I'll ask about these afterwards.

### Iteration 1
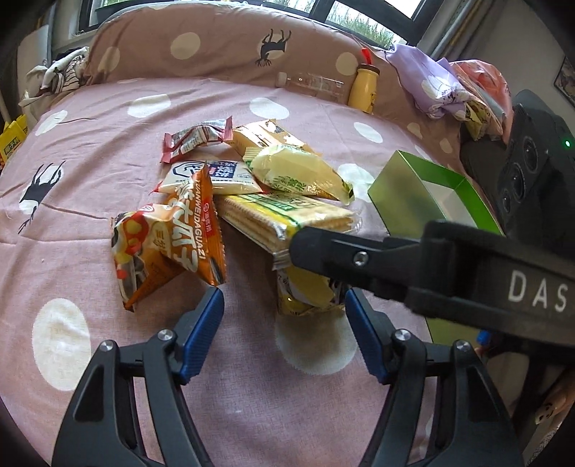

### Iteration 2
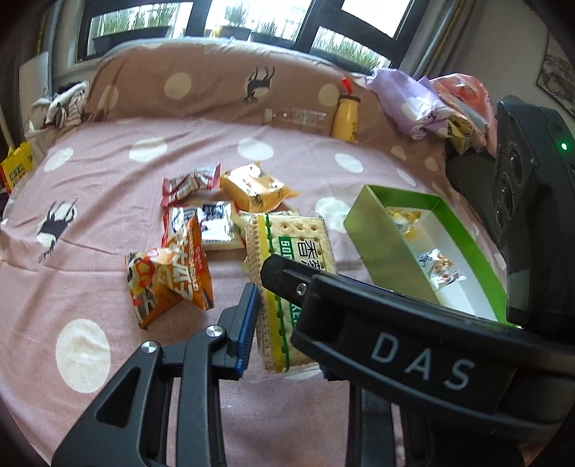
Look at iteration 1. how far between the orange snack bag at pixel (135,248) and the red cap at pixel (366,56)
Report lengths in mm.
It's about 650 millimeters.
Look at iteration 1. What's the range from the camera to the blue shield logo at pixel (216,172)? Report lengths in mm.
The blue shield logo at pixel (216,172) sits about 182 millimeters away.
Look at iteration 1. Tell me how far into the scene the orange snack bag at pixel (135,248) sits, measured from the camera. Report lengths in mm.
I'd estimate 107 millimeters.
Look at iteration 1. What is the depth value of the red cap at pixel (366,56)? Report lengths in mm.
It's 417 millimeters away.
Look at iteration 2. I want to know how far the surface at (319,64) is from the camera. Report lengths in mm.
The surface at (319,64) sits about 505 millimeters away.
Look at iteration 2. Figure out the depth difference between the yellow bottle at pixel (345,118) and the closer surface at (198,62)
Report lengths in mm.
The gap is 158 millimeters.
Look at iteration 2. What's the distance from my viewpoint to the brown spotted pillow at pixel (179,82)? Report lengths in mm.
Looks like 399 millimeters.
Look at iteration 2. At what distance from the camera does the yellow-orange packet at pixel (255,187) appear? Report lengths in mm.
Approximately 269 millimeters.
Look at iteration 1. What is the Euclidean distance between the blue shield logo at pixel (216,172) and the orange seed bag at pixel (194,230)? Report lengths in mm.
Around 86 millimeters, point to point.
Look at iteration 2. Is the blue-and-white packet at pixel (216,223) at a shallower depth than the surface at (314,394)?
No
